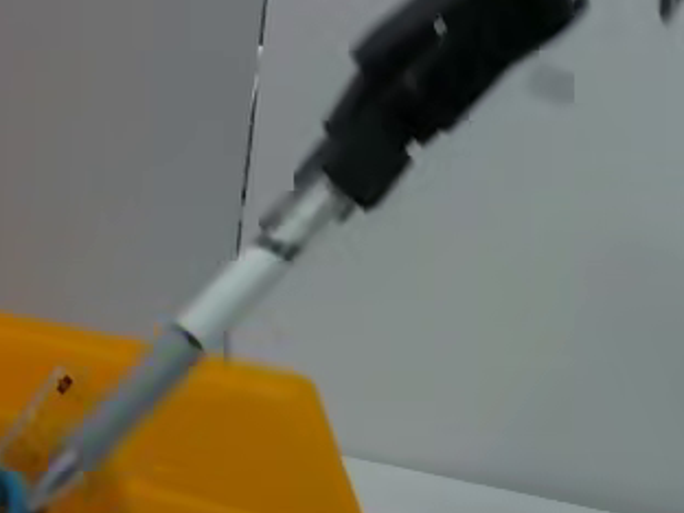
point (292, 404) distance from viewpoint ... 0.54 m
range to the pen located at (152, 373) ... 0.41 m
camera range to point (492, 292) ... 0.86 m
